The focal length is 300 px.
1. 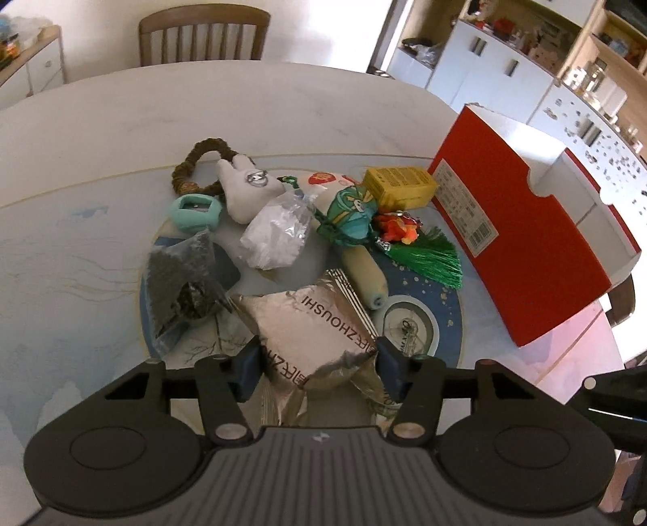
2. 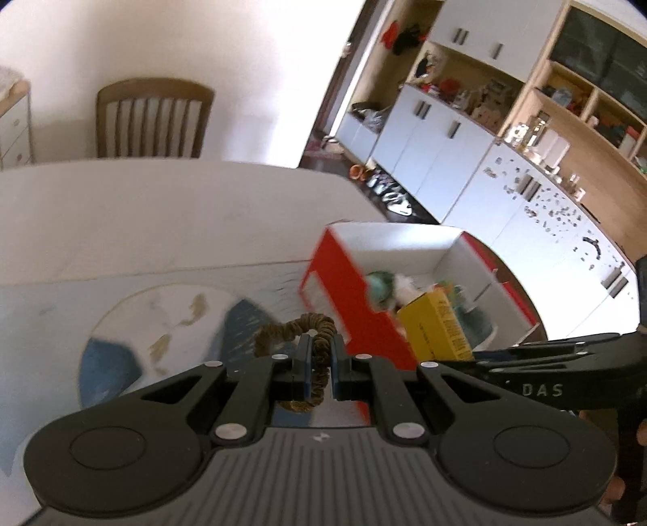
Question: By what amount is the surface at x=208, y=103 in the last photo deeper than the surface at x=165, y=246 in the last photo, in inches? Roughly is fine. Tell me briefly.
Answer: Around 22in, I think.

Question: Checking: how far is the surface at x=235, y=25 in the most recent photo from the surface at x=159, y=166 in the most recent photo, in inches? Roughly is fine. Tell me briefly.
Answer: About 31in apart.

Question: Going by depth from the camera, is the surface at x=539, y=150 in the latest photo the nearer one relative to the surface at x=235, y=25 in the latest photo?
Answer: no

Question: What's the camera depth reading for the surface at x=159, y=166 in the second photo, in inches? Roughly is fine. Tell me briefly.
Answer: 19in or so.

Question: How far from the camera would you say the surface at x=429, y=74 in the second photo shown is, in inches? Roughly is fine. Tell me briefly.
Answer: It's about 83in away.

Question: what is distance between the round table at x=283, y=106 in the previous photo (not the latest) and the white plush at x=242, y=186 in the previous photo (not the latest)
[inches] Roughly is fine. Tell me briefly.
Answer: My estimate is 8in.

